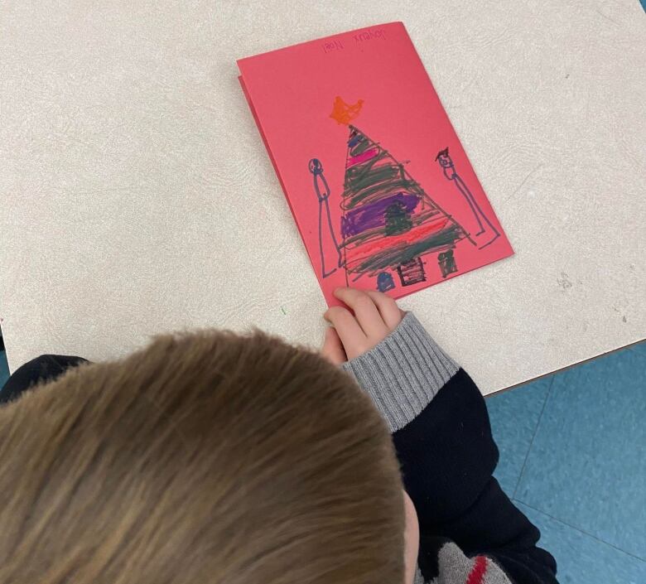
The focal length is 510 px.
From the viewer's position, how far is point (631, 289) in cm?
53

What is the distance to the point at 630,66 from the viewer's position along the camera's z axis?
0.59 m

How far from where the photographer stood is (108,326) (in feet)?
1.55

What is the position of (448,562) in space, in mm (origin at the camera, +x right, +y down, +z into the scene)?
(112, 243, 456)

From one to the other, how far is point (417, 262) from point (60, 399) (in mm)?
355

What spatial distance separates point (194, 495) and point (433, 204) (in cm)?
39

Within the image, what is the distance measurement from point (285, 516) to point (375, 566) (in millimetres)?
59

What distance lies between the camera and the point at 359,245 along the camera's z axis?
1.68ft

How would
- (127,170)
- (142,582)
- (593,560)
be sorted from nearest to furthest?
(142,582) < (127,170) < (593,560)

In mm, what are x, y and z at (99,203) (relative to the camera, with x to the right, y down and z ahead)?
(-218, -86, 496)

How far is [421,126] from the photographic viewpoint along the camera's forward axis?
546 mm

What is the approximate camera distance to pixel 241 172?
521mm

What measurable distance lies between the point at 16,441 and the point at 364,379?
293 millimetres

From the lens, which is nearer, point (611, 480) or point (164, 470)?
point (164, 470)

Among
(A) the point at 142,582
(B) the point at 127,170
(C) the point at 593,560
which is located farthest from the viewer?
(C) the point at 593,560

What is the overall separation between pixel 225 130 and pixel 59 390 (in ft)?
1.13

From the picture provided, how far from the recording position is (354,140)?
528mm

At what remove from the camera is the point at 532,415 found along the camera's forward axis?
1.00m

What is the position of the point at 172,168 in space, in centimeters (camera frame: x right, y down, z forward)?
(-15, -12, 51)

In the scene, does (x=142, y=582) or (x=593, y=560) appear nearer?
(x=142, y=582)

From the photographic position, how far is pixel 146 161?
512mm

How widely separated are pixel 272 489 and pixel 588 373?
96cm

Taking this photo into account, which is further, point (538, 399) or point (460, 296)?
point (538, 399)
